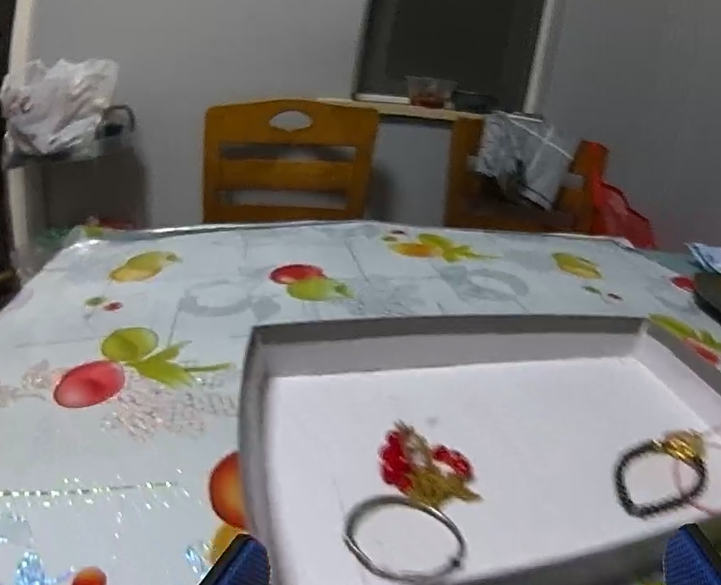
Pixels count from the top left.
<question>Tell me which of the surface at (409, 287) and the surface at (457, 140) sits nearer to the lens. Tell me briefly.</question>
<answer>The surface at (409, 287) is closest.</answer>
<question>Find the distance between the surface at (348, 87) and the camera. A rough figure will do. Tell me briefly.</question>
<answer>About 1.3 m from the camera.</answer>
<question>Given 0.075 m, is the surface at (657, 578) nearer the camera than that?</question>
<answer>no</answer>
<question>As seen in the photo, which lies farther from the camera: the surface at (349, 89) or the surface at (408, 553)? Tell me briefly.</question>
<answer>The surface at (349, 89).</answer>
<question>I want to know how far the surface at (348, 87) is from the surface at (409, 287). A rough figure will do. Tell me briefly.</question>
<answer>They're about 1.0 m apart.</answer>
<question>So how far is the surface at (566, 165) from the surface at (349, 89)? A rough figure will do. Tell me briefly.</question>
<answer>I get 0.6 m.</answer>
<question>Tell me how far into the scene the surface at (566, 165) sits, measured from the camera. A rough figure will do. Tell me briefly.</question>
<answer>Roughly 1.2 m from the viewpoint.</answer>
